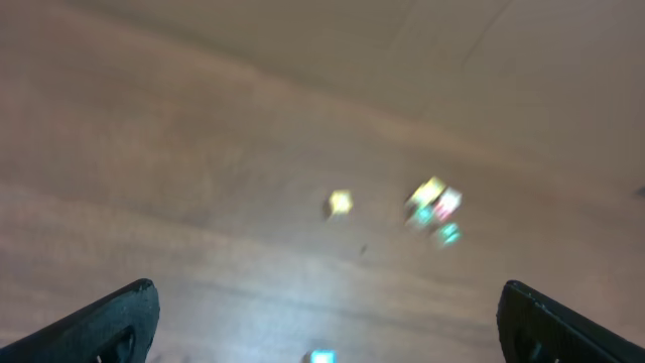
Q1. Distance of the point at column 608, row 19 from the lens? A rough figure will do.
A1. 21 inches.

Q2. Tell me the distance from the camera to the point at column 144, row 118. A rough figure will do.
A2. 21 inches.

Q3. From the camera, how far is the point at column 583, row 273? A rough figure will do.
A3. 26 inches.

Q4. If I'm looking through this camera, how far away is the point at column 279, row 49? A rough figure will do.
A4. 26 inches.

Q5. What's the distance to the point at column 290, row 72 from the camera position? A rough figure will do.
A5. 27 inches.

